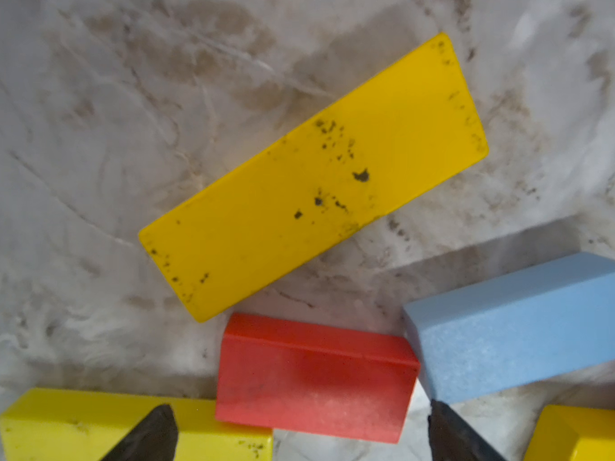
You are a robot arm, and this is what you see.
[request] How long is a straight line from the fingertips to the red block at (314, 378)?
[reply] about 1.3 cm
